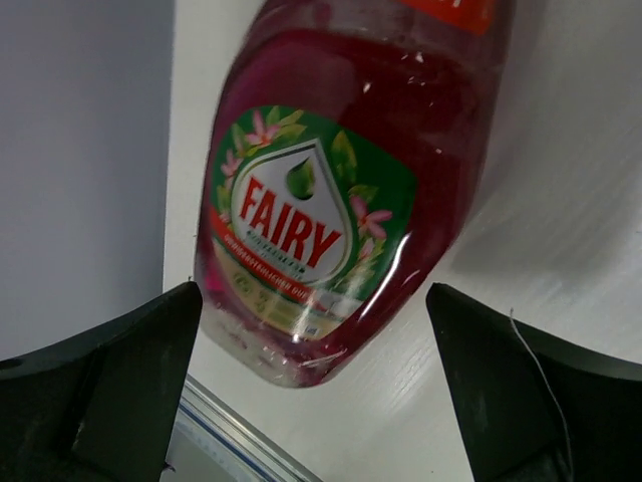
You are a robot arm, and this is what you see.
| sensor-to-red Fairy squeeze bottle at (332, 191) distance | 10.8 centimetres |
| the spot at (331, 341) camera depth | 14.5 centimetres |
| the grey wall at (80, 150) depth estimate | 21.0 centimetres |
